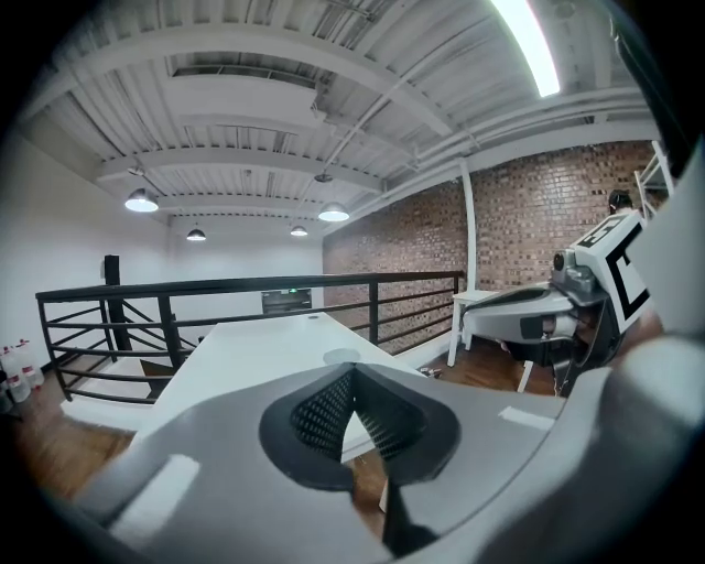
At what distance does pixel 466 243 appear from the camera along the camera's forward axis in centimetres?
205.1

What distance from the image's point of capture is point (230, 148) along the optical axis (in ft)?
6.051

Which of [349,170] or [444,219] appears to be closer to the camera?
[444,219]

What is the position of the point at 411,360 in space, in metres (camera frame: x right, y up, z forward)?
(0.606, -0.829, 1.568)

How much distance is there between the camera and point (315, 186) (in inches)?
142.25

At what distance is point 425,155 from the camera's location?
2108mm

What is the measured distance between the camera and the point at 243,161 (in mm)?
1988

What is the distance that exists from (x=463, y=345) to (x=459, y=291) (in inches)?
30.04

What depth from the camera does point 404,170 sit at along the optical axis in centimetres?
285.6

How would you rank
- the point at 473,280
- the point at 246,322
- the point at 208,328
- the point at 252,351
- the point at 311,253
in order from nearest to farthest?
the point at 252,351 → the point at 246,322 → the point at 473,280 → the point at 208,328 → the point at 311,253

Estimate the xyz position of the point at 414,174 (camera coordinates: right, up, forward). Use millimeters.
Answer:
(1141, 1952, 2654)

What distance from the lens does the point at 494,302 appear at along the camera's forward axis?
0.141 metres

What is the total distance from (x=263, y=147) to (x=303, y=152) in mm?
658

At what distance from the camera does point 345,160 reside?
2.611 meters

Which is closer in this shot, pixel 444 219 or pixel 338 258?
pixel 444 219

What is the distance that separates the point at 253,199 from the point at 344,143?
3166 mm

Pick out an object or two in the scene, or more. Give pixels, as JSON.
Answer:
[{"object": "cup", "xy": [342, 355]}]

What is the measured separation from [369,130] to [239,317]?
2.481m
